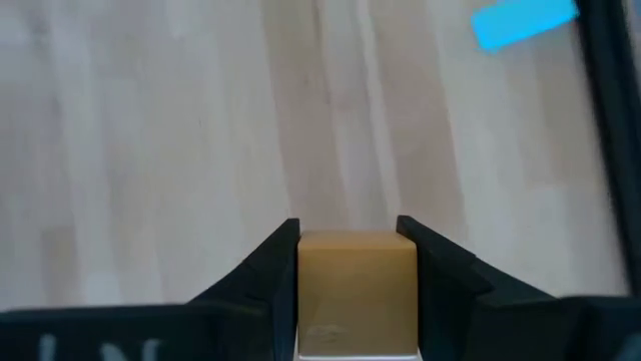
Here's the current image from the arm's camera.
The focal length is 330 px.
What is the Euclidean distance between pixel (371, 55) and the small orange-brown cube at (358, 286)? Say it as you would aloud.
Two hundred thirty-two millimetres.
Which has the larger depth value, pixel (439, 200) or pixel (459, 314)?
Pixel (439, 200).
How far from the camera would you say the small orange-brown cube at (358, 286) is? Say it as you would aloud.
Eighty-two millimetres.
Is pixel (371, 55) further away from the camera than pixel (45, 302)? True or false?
False.
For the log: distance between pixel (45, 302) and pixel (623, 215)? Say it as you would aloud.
Five hundred twenty-nine millimetres.
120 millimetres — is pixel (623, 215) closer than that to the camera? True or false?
False.
